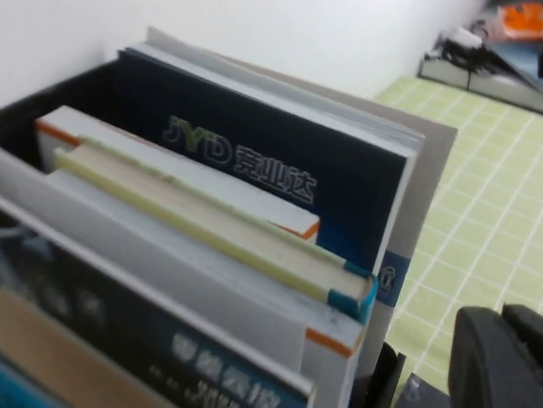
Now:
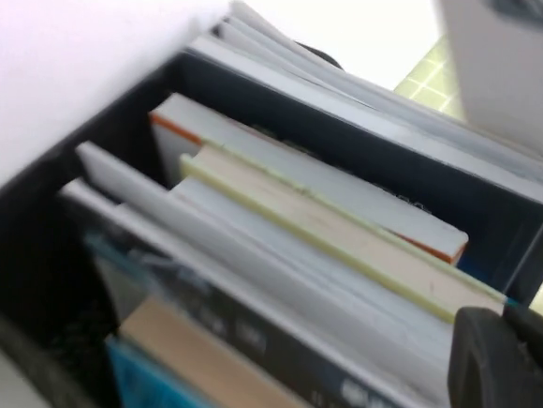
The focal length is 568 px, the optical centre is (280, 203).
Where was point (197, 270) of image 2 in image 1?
[39, 231]
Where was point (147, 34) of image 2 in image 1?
[36, 45]
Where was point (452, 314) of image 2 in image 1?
[296, 279]
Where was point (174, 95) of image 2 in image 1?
[62, 106]
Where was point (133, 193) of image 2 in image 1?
out of view
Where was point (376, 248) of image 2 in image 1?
[232, 226]
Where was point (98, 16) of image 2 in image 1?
out of view
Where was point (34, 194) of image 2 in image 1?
out of view
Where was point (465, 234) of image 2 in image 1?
[317, 216]
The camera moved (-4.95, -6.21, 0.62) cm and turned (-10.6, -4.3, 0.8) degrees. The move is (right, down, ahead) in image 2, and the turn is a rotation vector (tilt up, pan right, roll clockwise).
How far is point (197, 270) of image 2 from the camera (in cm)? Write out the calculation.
In image 1: (39, 231)
Lens distortion: small
Corrected for the turn = (39, 231) rotated by (10.6, 4.3, -0.8) degrees = (86, 129)
Disparity in y = 129 - 270 = -141 px
Pixels from centre = 129 - 203 = -74 px
Depth = (focal length * move down - pixels from centre * move ahead) / disparity = (568 * (-6.21) - (-74) * 0.62) / (-141) = (-3527.28 - (-45.88)) / (-141) = -3481.4 / (-141) = 24.7 cm
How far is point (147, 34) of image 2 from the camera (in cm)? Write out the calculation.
In image 1: (36, 45)
Lens distortion: small
Corrected for the turn = (36, 45) rotated by (10.6, 4.3, -0.8) degrees = (67, -66)
Disparity in y = -66 - 34 = -100 px
Pixels from centre = -66 - 203 = -269 px
Depth = (focal length * move down - pixels from centre * move ahead) / disparity = (568 * (-6.21) - (-269) * 0.62) / (-100) = (-3527.28 - (-166.78)) / (-100) = -3360.5 / (-100) = 33.6 cm
